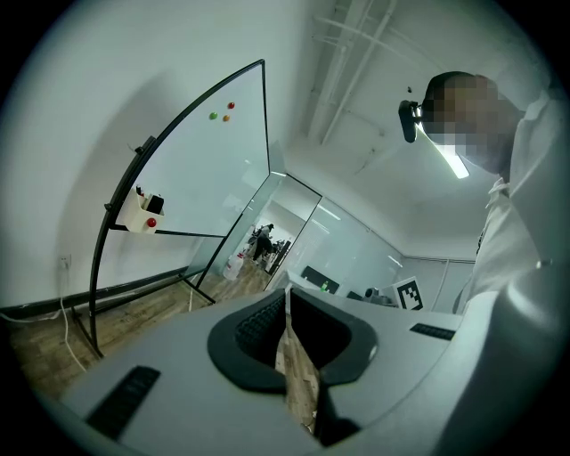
Find out if the spot at pixel (x=326, y=118) is farther than 3 m from the camera
=> no
how far is it the spot at pixel (x=336, y=266) to the spot at pixel (x=314, y=276)
(Unit: m)
=> My estimate is 0.44 m.
Find the distance between the spot at pixel (x=265, y=244) and the spot at pixel (x=316, y=222). (Unit: m)
=> Looks like 1.49 m.
Looking at this photo, what's the depth of the spot at pixel (x=336, y=266)? (Unit: m)
=> Roughly 2.34 m.
What's the depth of the spot at pixel (x=280, y=120) in this frame? (Unit: m)
=> I'd estimate 1.58 m.
How far from the spot at pixel (x=309, y=118) is the spot at pixel (x=280, y=120)? (Unit: m)
=> Just about 0.96 m.
